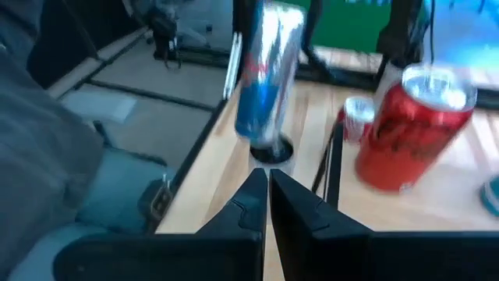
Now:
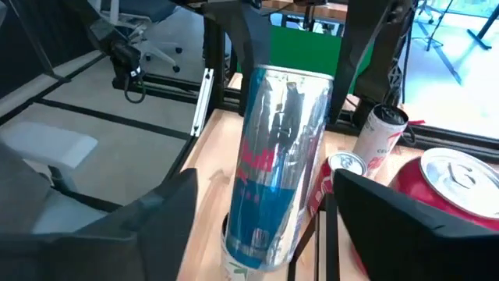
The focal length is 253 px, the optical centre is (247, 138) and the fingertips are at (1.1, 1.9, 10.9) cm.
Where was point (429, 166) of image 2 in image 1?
[410, 80]
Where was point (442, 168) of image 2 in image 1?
[420, 82]
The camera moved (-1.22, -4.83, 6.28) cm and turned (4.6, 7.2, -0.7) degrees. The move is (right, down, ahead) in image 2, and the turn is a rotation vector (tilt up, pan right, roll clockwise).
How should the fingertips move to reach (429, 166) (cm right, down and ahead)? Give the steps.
Match in image 1: (410, 80)
Lens distortion: small
With the camera's turn undone = (410, 80) rotated by (-4.6, -7.2, 0.7) degrees = (367, 106)
Parallax in x = 367 - 429 = -62 px
Pixels from centre = 367 - 247 = 120 px
Depth = (focal length * move right - pixels from centre * move ahead) / parallax = (253 * (-1.22) - 120 * 6.28) / (-62) = (-308.66 - 753.6) / (-62) = -1062.26 / (-62) = 17.1 cm
Right of the camera ≈ 12.5 cm
Down from the camera ≈ 2.0 cm
Offset = (right, down, depth) - fingertips = (12.5, 2.0, 17.1) - (1.1, 1.9, 10.9) = (11.4, 0.1, 6.2) cm
If I closed now, would that point be between the fingertips? no
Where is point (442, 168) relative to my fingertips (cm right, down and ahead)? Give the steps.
Match in image 1: (420, 82)
Lens distortion: small
With the camera's turn undone = (420, 82) rotated by (-4.6, -7.2, 0.7) degrees = (375, 108)
Parallax in x = 375 - 442 = -67 px
Pixels from centre = 375 - 247 = 128 px
Depth = (focal length * move right - pixels from centre * move ahead) / parallax = (253 * (-1.22) - 128 * 6.28) / (-67) = (-308.66 - 803.84) / (-67) = -1112.5 / (-67) = 16.6 cm
Right of the camera ≈ 13.0 cm
Down from the camera ≈ 2.1 cm
Offset = (right, down, depth) - fingertips = (13.0, 2.1, 16.6) - (1.1, 1.9, 10.9) = (11.9, 0.2, 5.7) cm
If I closed now, would that point be between the fingertips? no
